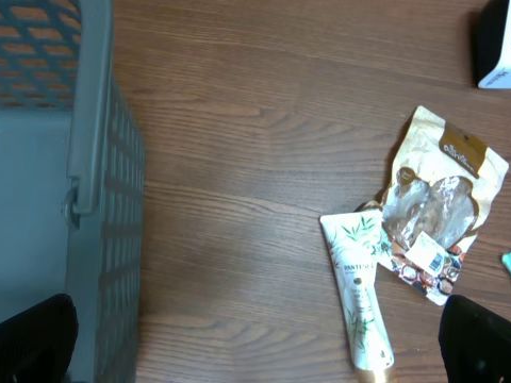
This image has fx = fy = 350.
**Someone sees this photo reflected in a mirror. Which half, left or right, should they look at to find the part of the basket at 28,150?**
right

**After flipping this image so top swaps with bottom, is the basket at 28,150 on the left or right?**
left

